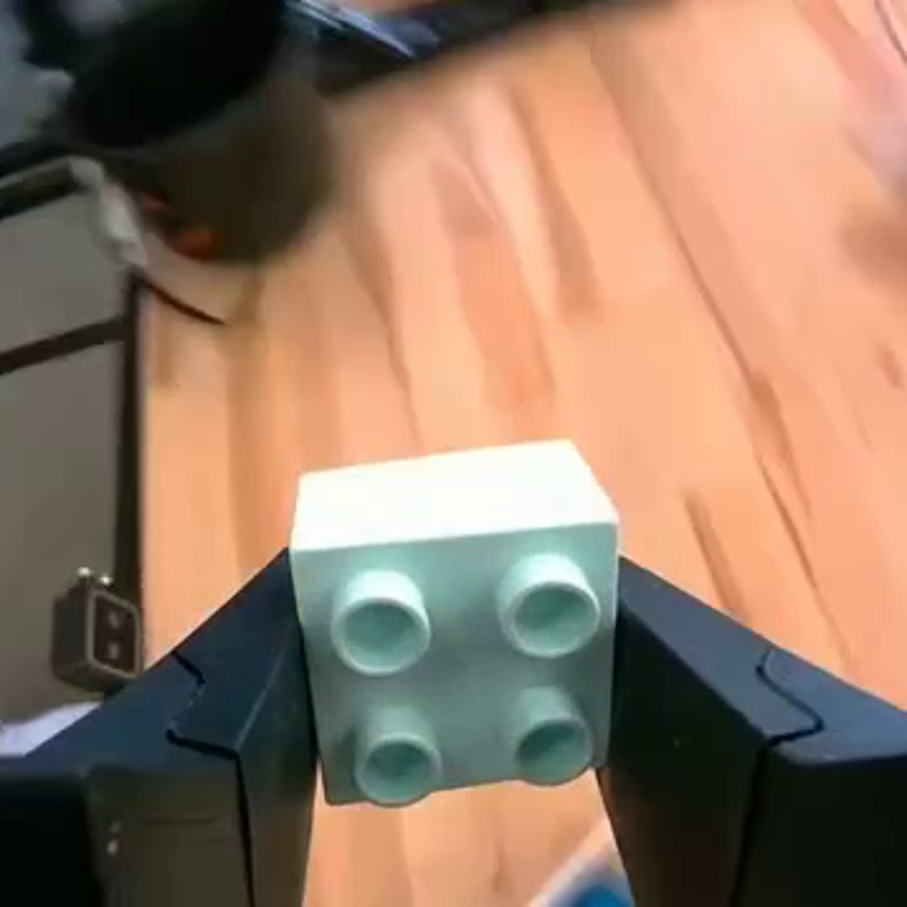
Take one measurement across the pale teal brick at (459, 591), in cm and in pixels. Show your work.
True size ≈ 3.8 cm
Edges: (440, 454), (487, 785)
Size in the image = √((487 - 440)² + (785 - 454)²) = 334 px
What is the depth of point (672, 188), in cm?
54.2
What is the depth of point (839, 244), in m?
0.489
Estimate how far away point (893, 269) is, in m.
0.472
